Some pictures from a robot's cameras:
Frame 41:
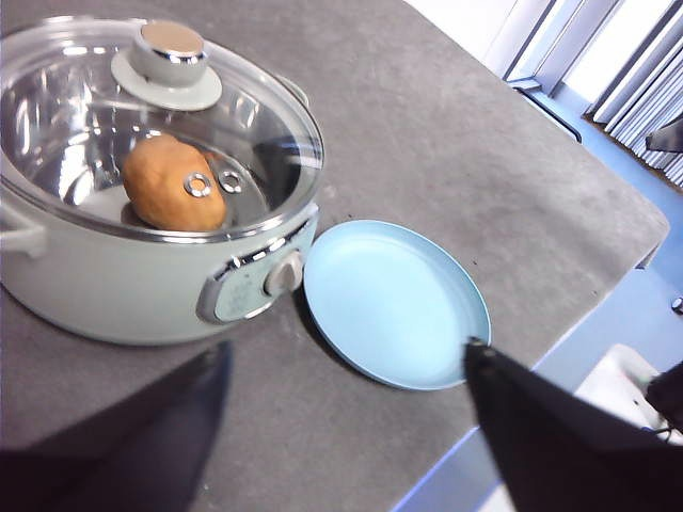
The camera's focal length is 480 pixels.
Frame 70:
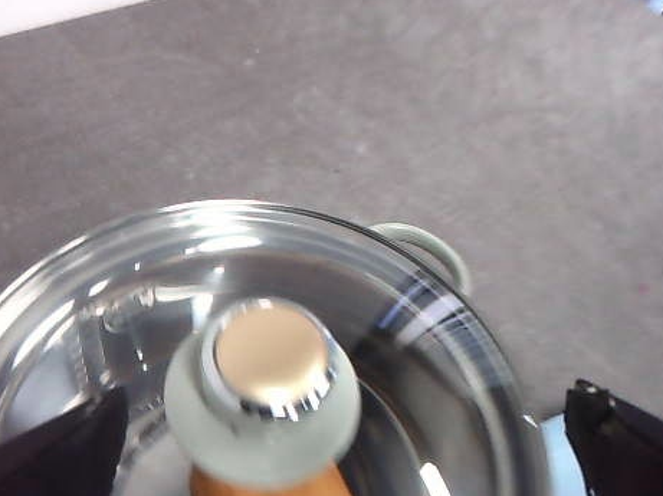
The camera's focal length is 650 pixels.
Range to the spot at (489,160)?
622 millimetres.
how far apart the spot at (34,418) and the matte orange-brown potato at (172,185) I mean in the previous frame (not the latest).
182 millimetres.
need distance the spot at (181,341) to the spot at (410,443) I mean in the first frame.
203 millimetres.
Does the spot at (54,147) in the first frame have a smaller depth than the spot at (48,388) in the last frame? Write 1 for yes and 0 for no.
0
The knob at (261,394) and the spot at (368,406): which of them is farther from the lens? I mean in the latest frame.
The spot at (368,406).
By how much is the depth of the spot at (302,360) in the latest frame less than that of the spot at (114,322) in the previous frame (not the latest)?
102 millimetres.
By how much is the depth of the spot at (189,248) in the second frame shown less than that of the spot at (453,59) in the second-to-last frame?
687 millimetres.
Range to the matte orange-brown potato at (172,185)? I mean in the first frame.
355 millimetres.
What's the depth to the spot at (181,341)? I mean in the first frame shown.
366 millimetres.
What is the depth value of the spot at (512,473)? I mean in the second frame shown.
281 millimetres.
